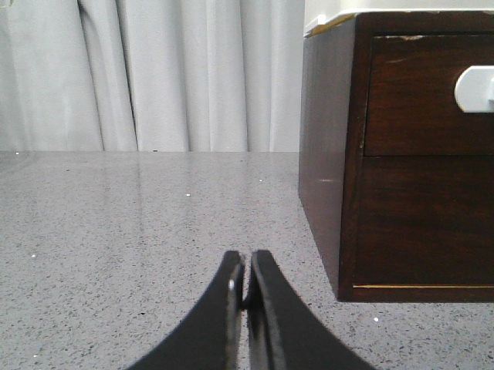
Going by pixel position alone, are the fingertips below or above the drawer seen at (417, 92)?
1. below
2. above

1

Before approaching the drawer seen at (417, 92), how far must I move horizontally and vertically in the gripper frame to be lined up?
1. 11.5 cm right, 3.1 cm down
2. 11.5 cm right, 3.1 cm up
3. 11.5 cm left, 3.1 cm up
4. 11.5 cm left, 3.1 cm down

2

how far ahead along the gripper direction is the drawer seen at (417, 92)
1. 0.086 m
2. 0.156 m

2

